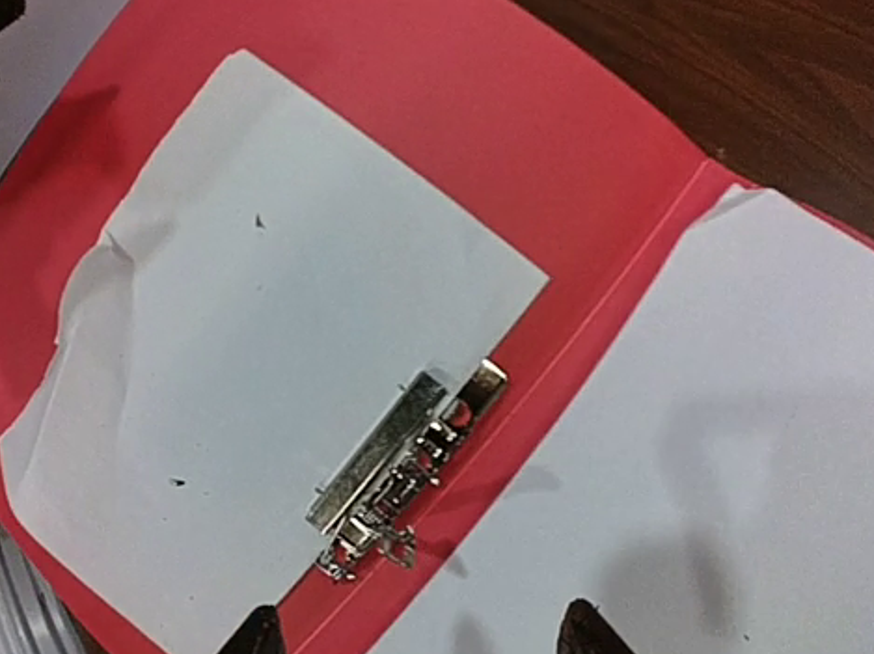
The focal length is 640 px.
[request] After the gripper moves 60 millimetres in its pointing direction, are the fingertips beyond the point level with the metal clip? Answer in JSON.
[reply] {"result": false}
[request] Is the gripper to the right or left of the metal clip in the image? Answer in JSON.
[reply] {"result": "right"}
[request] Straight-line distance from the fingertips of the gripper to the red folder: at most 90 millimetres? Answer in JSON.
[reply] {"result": false}
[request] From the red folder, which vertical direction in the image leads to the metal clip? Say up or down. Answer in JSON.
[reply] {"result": "down"}
